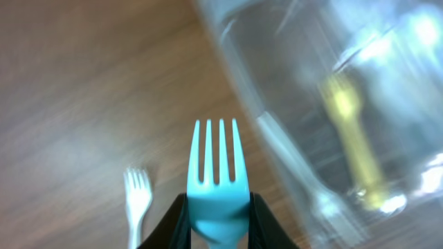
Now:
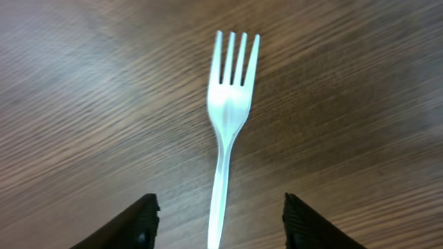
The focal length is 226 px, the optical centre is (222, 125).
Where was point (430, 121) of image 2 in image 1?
hidden
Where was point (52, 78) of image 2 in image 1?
[56, 183]
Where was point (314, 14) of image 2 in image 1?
[180, 154]
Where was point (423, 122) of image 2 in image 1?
hidden
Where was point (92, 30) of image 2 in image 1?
[80, 161]
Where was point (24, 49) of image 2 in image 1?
[47, 169]
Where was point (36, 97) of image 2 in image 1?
[45, 193]
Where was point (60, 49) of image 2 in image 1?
[63, 169]
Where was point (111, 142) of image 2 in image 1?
[79, 218]
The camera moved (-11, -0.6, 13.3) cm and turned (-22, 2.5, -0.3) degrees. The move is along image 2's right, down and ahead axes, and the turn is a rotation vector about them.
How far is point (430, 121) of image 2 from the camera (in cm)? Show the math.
Match in image 1: hidden, so can't triangulate
Depth by eye ≈ 14.3 cm
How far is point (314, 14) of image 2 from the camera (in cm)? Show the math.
Match in image 1: (180, 154)
Lens distortion: small
Without the rotation = (180, 154) rotated by (22, -2.5, 0.3) degrees = (168, 65)
Parallax in x = 168 − 314 = -146 px
Pixels from centre = 168 − 222 = -54 px
Depth = (focal length × move right − pixels from centre × move ahead) ÷ parallax = (226 × (-11) − (-54) × 13.3) ÷ (-146) = (-2486 − (-718.2)) ÷ (-146) = -1767.8 ÷ (-146) = 12.1 cm
